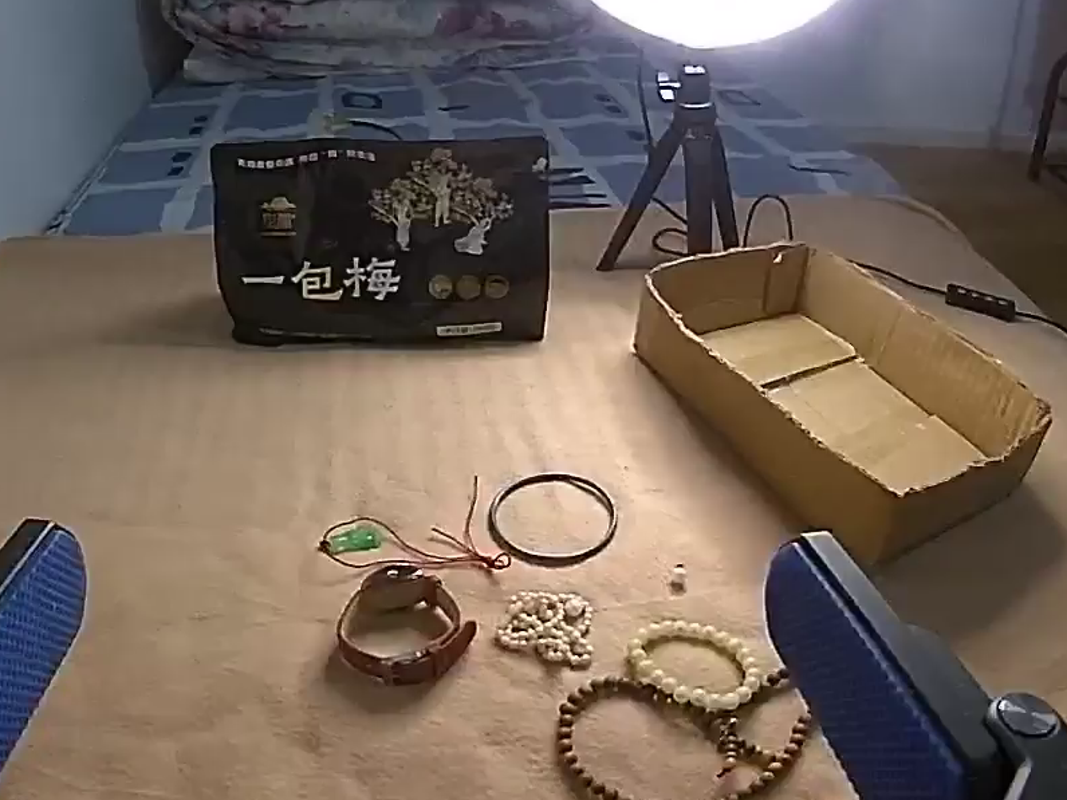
Operator: Panning a tight window horizontally from the brown-strap watch seen at x=396, y=587 toward the tripod seen at x=708, y=193: is that a pan to the right or left?
Robot: Right
Operator: If a divider is placed between the brown-strap watch seen at x=396, y=587 and the tripod seen at x=708, y=193, on which side of it in the image does the brown-strap watch seen at x=396, y=587 end up, right or left?
Robot: Left
